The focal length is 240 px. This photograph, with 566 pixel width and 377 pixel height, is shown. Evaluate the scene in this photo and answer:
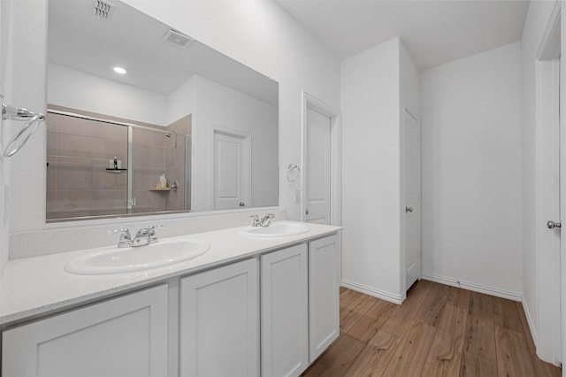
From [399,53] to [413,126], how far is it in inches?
33.6

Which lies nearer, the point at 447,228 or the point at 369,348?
the point at 369,348

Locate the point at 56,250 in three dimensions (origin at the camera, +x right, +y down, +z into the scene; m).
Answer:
(-0.96, 0.26, 1.01)

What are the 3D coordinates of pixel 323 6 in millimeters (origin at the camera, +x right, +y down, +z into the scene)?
(353, -1593, 2092)

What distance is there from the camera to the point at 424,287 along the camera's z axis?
9.22 feet

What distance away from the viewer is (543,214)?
1654 mm

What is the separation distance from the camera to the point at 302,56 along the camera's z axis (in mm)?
2334

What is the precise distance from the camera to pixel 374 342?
5.88 feet

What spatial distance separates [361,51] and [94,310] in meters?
3.14

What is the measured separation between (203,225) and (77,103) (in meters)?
0.88

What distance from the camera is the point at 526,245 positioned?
2.21 meters

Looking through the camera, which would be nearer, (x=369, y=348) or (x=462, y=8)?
(x=369, y=348)

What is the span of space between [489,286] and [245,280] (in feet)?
9.72

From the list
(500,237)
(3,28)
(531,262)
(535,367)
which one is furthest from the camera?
(500,237)

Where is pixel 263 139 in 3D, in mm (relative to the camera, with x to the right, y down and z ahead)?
(-162, -401, 1948)

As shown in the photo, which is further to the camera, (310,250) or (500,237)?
(500,237)

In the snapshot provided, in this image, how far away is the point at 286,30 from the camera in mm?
2160

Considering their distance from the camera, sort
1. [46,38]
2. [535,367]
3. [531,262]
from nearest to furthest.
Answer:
[46,38] < [535,367] < [531,262]

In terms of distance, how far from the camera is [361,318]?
2.14m

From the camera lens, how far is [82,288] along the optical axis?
669mm

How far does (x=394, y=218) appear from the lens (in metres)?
2.44

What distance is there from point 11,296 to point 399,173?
8.65ft

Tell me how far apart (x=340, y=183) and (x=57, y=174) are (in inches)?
98.2
